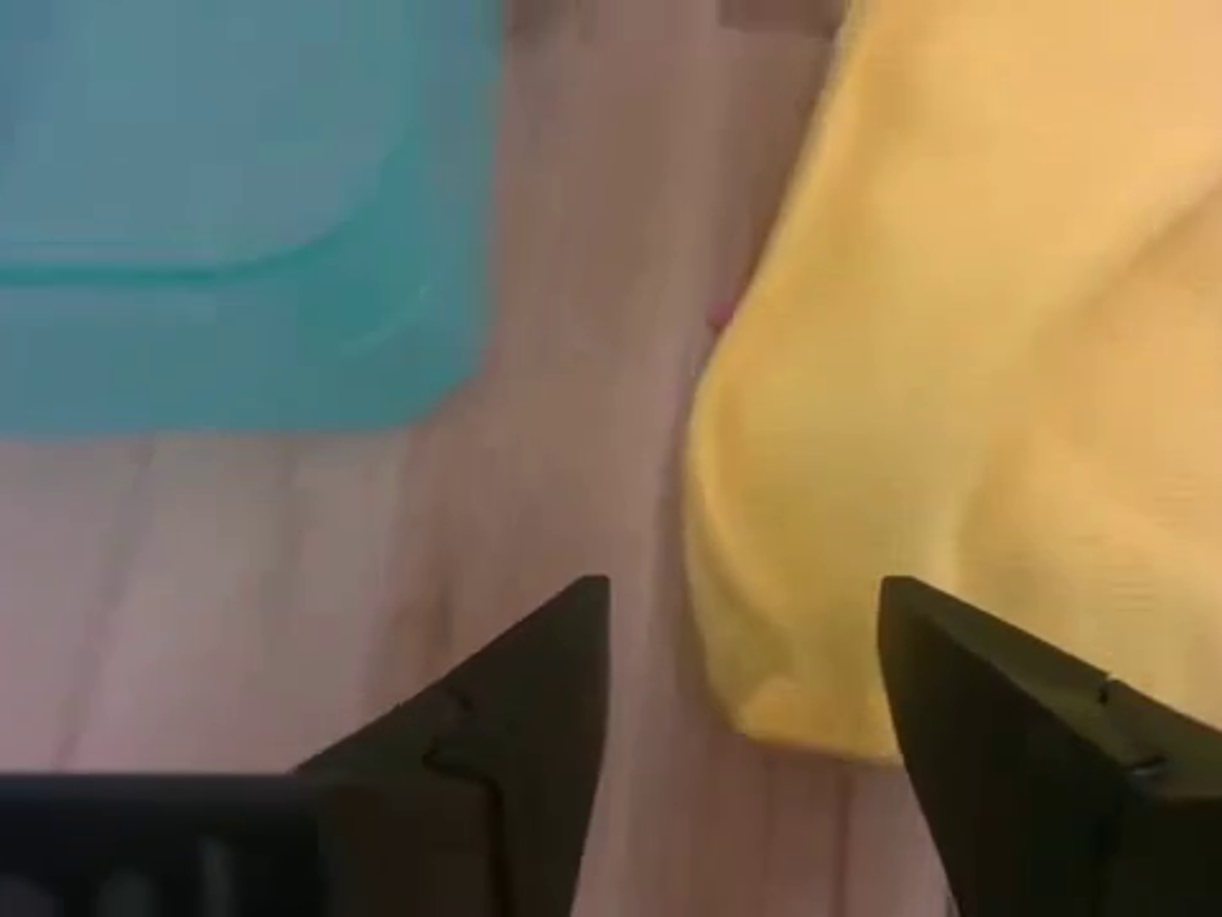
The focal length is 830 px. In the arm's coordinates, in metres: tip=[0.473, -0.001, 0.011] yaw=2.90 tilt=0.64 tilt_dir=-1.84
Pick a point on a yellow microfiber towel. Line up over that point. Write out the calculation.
Yellow microfiber towel: at (1090, 383)
Spot straight below the gripper: (734, 614)
Offset right in the image ≈ 0.056 m
Offset up in the image ≈ 0.035 m
Image right, in the arm's axes = (cos(yaw), sin(yaw)) = (cos(2.90), sin(2.90)) = (-0.971, 0.239)
Image up, in the arm's axes = (-sin(yaw), cos(yaw)) = (-0.239, -0.971)
Move = offset right · image right + offset up · image up = 0.056 · (-0.971, 0.239) + 0.035 · (-0.239, -0.971) = (-0.063, -0.021) m
Goal = tip + move = (0.473, -0.001) + (-0.063, -0.021) = (0.410, -0.022) m
Length of the move = √((-0.063)² + (-0.021)²) = 0.066 m
Lined up already (within 0.02 m)? 0.066 ≥ 0.02, so no
